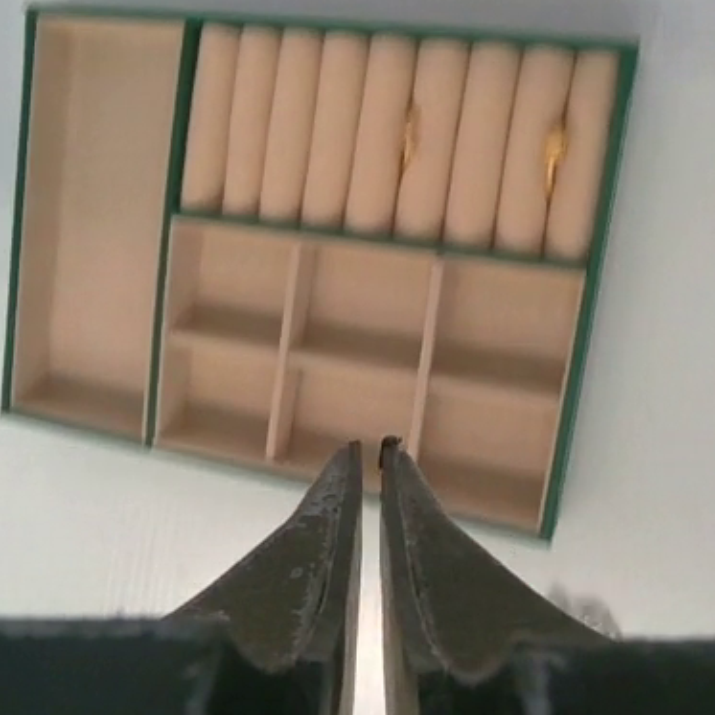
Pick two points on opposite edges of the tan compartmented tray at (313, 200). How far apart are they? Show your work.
True size ≈ 15.2 cm
Edges: (300, 476), (332, 25)
Apparent size = √((332 − 300)² + (476 − 25)²) = 452 px
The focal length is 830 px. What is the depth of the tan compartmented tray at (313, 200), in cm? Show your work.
Depth = focal length × true size ÷ apparent size = 830 × 15.2 ÷ 452 = 27.9 cm
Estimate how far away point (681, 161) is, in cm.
25.8
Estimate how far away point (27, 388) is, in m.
0.33
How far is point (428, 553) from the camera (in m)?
0.10
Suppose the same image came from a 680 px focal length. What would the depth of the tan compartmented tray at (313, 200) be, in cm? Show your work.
Depth = focal length × true size ÷ apparent size = 680 × 15.2 ÷ 452 = 22.9 cm
